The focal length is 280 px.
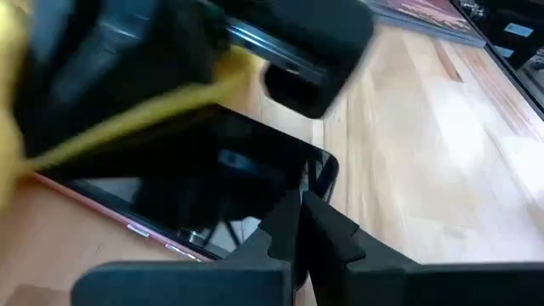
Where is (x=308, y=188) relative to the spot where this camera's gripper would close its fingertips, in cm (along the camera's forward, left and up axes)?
(2.4, -0.7, 0.4)

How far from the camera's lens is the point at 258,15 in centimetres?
9.8

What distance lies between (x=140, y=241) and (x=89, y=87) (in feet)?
0.213

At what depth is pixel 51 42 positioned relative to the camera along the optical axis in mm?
102

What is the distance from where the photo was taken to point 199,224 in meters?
0.112

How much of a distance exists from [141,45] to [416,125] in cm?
17.4

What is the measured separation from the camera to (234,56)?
0.138 meters

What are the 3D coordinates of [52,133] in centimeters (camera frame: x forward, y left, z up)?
(11.2, 9.2, 0.9)

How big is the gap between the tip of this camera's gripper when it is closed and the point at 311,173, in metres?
0.033

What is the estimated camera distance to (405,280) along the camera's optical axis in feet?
0.118

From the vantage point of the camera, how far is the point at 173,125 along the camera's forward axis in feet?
0.459

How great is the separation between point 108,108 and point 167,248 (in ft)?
0.206

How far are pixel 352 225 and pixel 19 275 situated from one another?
0.112 m

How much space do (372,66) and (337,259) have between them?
0.208m

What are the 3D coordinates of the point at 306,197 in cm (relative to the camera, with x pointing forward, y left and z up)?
(9.9, -1.2, -1.5)

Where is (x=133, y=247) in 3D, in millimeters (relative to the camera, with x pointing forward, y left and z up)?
(108, 55, -36)

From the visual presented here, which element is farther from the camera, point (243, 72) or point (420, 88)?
point (420, 88)

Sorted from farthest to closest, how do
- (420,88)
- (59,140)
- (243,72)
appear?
1. (420,88)
2. (243,72)
3. (59,140)

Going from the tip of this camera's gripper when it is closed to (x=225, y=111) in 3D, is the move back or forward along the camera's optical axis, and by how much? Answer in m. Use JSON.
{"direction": "forward", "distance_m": 0.044}

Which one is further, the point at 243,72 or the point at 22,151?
the point at 243,72

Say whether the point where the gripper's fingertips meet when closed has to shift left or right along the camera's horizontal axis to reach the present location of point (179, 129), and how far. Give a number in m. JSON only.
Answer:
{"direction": "left", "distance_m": 0.059}

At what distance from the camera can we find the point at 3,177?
10.1 cm

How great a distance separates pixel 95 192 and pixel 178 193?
0.106 feet

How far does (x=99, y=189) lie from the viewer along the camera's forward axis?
11.3 cm

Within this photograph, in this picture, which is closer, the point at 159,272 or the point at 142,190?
the point at 159,272

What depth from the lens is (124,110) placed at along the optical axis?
0.116 metres

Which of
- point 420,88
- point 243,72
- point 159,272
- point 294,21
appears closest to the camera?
point 159,272
